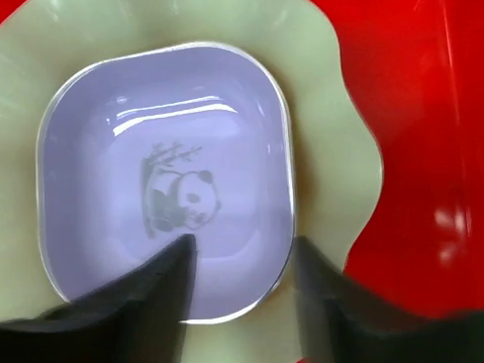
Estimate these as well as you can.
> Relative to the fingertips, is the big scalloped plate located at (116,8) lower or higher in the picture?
higher
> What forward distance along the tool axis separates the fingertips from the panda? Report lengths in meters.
0.057
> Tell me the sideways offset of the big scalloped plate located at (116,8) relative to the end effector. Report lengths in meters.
0.067 left
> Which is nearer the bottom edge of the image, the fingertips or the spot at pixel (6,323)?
the spot at pixel (6,323)
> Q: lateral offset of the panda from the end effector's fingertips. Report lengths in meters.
0.037 left
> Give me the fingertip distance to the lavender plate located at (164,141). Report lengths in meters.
0.100
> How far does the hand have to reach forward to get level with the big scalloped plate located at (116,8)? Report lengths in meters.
0.116
